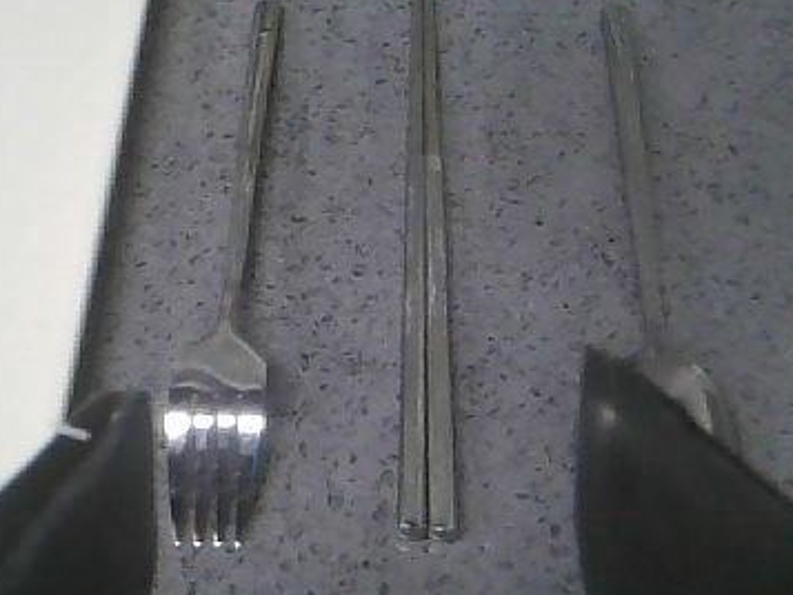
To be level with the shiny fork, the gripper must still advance 5in.
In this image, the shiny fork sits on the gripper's left.
